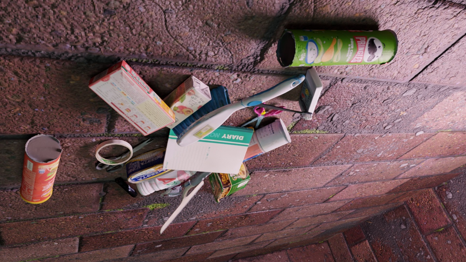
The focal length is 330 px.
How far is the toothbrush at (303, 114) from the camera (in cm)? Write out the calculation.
Opposite edges: (253, 105), (312, 116)
Physical size parallel to the image plane ≈ 14.1 cm
Size in pixels = √((312 - 253)² + (116 - 105)²) = 60 px
Depth = focal length × physical size / size in pixels = 330 × 14.1 / 60 = 77.5 cm
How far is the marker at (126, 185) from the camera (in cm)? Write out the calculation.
Opposite edges: (116, 178), (136, 196)
Physical size parallel to the image plane ≈ 8.3 cm
Size in pixels = √((136 - 116)² + (196 - 178)²) = 27 px
Depth = focal length × physical size / size in pixels = 330 × 8.3 / 27 = 101.4 cm
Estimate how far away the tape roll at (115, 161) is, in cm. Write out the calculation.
Opposite edges: (95, 152), (133, 152)
Physical size parallel to the image plane ≈ 9.3 cm
Size in pixels = 133 - 95 = 38 px
Depth = focal length × physical size / size in pixels = 330 × 9.3 / 38 = 80.8 cm
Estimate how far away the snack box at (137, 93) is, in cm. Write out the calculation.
Opposite edges: (103, 70), (161, 128)
Physical size parallel to the image plane ≈ 15.4 cm
Size in pixels = √((161 - 103)² + (128 - 70)²) = 82 px
Depth = focal length × physical size / size in pixels = 330 × 15.4 / 82 = 62.0 cm
